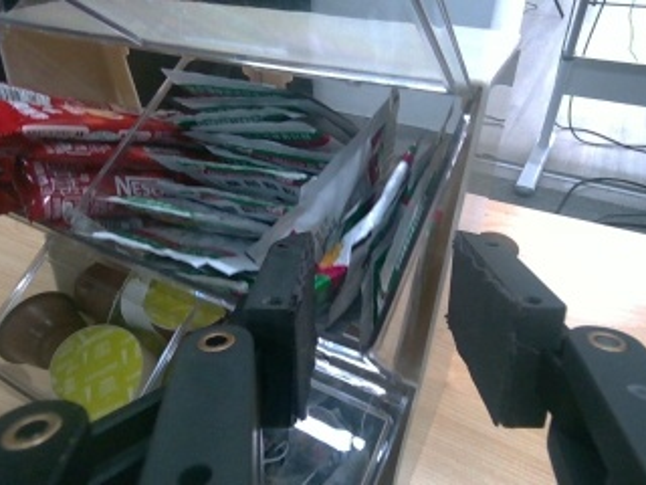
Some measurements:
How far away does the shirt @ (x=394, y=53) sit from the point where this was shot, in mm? Not visible.
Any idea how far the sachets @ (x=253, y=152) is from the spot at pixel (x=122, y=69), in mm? About 181 millimetres.
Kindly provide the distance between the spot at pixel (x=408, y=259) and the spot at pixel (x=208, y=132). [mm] About 111 millimetres.
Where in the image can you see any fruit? Fruit not found.
